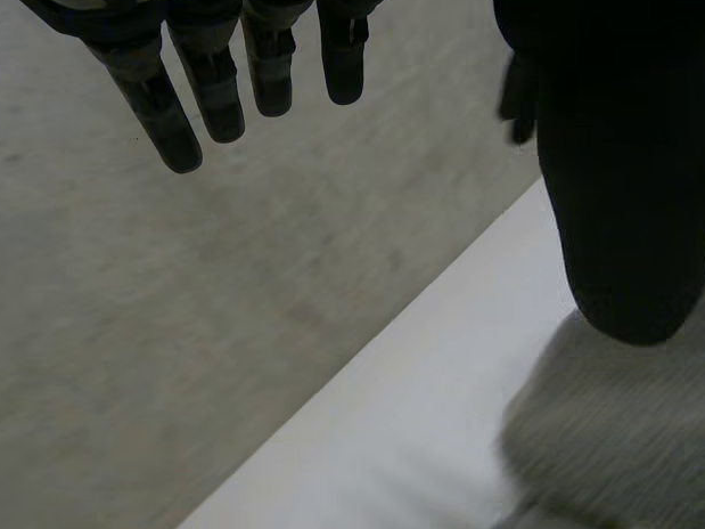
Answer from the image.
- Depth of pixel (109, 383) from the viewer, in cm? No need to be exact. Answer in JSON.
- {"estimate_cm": 56}
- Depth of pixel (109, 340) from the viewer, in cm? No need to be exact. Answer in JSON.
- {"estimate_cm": 57}
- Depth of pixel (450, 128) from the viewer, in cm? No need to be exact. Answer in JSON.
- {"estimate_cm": 83}
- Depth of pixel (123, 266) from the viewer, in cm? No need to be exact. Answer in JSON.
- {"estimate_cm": 59}
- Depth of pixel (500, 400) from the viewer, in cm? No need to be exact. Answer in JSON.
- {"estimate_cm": 35}
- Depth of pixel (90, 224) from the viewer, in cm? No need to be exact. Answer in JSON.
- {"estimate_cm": 58}
